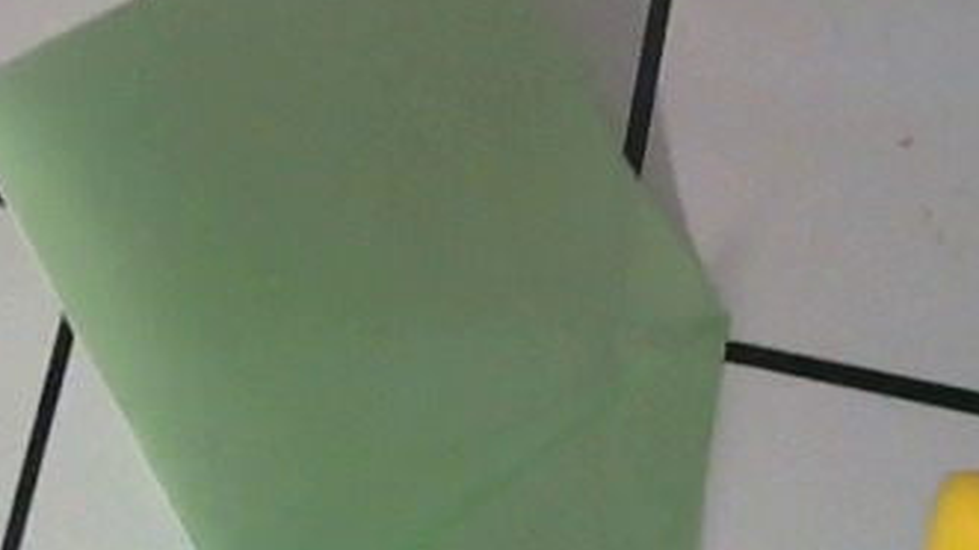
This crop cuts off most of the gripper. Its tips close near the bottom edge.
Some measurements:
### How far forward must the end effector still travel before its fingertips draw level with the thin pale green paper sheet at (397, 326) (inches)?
Depth-wise, along the approach, the thin pale green paper sheet at (397, 326) lies in front of the fingers by 3.7 in.

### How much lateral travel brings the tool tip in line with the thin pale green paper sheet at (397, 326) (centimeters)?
With respect to the gripper tips, the lateral displacement of the thin pale green paper sheet at (397, 326) is 1.0 cm to the right.

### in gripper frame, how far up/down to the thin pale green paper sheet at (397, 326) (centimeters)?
The TCP, moving up or down in gripper coordinates to center on the thin pale green paper sheet at (397, 326), needs to go 4.8 cm down.

